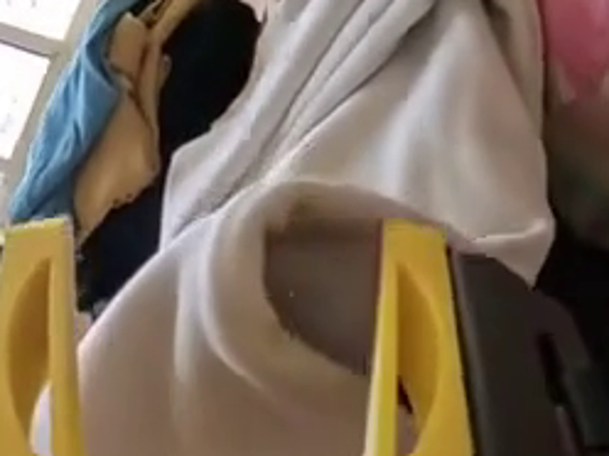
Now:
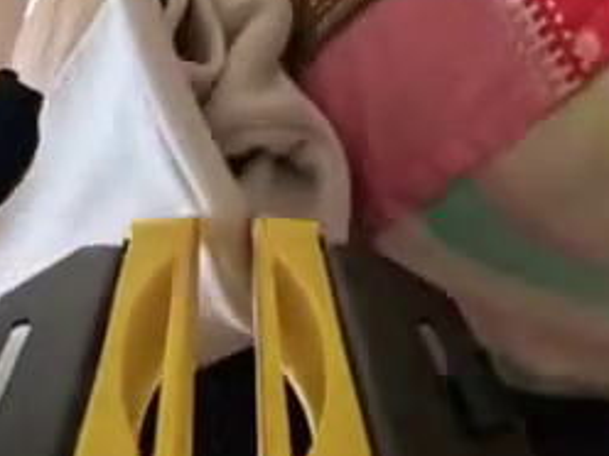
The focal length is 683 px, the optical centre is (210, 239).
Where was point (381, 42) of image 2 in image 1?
out of view
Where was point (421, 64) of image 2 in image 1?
out of view
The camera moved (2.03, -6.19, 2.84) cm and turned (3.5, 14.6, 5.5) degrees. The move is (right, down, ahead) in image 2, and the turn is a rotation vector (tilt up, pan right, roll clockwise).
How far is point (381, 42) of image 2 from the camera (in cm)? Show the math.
In image 1: out of view, so can't triangulate
Estimated depth ≈ 22.2 cm
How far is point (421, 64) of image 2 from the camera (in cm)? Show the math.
In image 1: out of view, so can't triangulate
Estimated depth ≈ 21.1 cm
